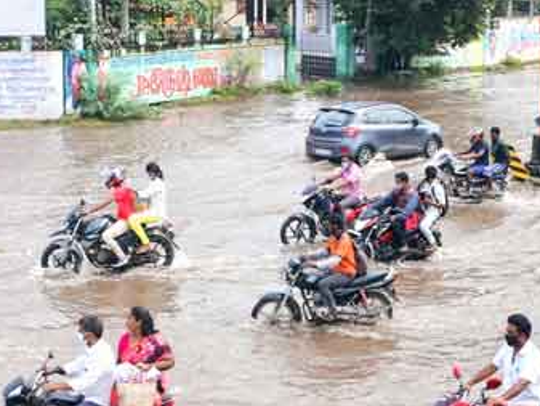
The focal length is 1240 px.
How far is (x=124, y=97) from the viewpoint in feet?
113

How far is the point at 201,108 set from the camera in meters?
37.7

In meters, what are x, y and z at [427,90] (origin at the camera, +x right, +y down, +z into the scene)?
(5.69, -4.07, 45.37)

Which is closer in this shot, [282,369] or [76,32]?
[282,369]

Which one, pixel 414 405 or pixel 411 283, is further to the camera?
pixel 411 283

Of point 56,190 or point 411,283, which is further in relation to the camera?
point 56,190

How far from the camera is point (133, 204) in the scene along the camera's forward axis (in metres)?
16.8

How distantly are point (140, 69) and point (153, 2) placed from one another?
156 inches

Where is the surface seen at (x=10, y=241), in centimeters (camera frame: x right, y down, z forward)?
(-399, 59, 1900)

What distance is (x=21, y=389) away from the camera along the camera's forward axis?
9.83 meters

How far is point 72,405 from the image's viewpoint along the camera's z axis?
995cm

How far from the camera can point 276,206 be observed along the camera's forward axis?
22482 millimetres

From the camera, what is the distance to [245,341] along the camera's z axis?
14.0 metres

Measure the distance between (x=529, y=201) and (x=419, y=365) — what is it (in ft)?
36.3

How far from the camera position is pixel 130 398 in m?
9.84

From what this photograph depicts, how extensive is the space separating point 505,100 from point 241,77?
29.6 feet

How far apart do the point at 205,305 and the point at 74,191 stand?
864 cm

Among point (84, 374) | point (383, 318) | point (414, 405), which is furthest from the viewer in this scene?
point (383, 318)

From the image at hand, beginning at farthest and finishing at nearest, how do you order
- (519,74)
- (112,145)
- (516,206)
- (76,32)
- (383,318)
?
(519,74) → (76,32) → (112,145) → (516,206) → (383,318)

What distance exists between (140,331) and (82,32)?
86.6 feet

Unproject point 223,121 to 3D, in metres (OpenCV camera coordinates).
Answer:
(-1.31, -2.30, 35.07)

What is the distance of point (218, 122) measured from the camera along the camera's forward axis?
3472 cm

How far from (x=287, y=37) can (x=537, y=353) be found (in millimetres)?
35167
